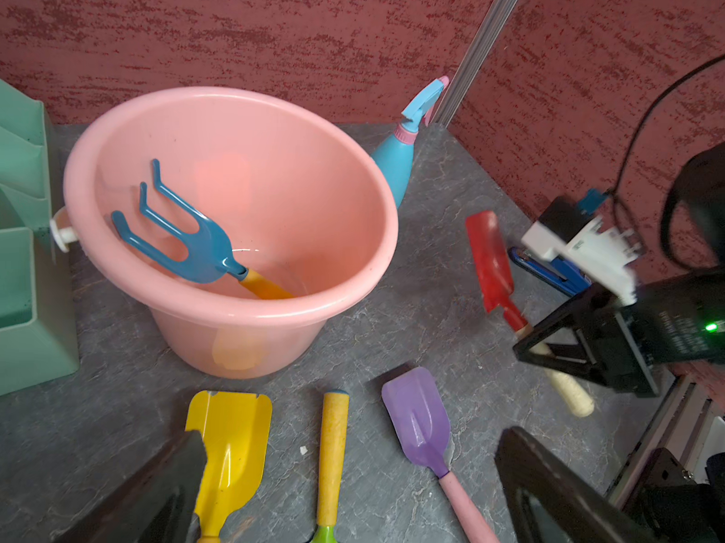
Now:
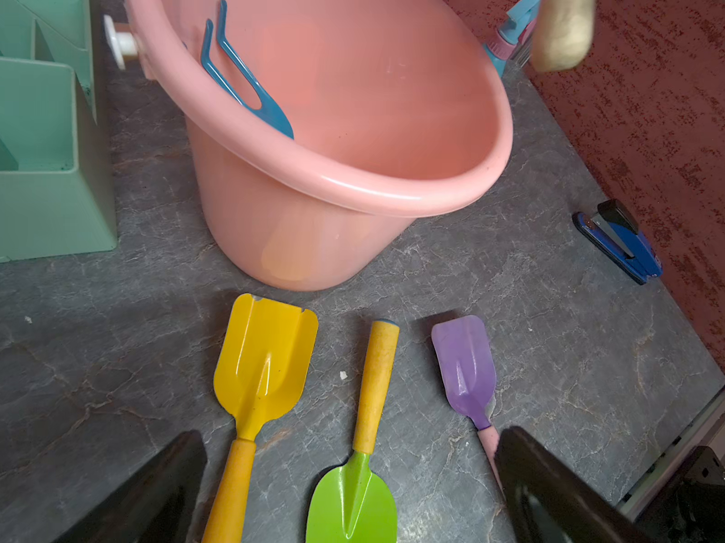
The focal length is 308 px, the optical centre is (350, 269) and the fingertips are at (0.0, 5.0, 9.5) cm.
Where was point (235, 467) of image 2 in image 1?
out of view
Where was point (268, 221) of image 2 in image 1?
[208, 334]
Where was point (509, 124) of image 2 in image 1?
[393, 221]
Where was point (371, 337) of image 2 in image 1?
[324, 409]
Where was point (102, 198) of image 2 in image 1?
[62, 330]
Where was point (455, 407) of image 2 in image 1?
[414, 460]
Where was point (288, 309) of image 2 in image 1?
[243, 397]
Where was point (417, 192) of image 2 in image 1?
[309, 305]
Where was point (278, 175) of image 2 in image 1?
[195, 320]
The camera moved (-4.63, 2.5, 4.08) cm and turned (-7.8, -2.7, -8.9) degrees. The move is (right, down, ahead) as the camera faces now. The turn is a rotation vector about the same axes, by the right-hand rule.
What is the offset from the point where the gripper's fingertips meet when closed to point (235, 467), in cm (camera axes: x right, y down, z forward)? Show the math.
In image 1: out of view, so can't triangulate
Depth by eye ≈ 20.9 cm
Right of the camera ≈ -7.8 cm
Down from the camera ≈ 12.6 cm
Offset = (right, down, depth) − fingertips = (-7.8, 12.6, 20.9) − (0.0, 5.0, 9.5) = (-7.8, 7.6, 11.4) cm
Between the fingers? no
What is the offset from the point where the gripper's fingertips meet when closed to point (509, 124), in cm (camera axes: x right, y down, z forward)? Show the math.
In image 1: (393, 221)
Lens distortion: small
Corrected for the turn = (393, 221) rotated by (7.8, 2.7, 8.9) degrees = (420, 185)
Parallax in x = 420 − 509 = -89 px
Pixels from centre = 420 − 350 = 70 px
Depth = (focal length × move right − pixels from centre × move ahead) ÷ parallax = (308 × (-4.63) − 70 × 4.08) ÷ (-89) = (-1426.04 − 285.6) ÷ (-89) = -1711.64 ÷ (-89) = 19.2 cm
Right of the camera ≈ 9.9 cm
Down from the camera ≈ -8.6 cm
Offset = (right, down, depth) − fingertips = (9.9, -8.6, 19.2) − (0.0, 5.0, 9.5) = (9.9, -13.6, 9.7) cm
Between the fingers? no
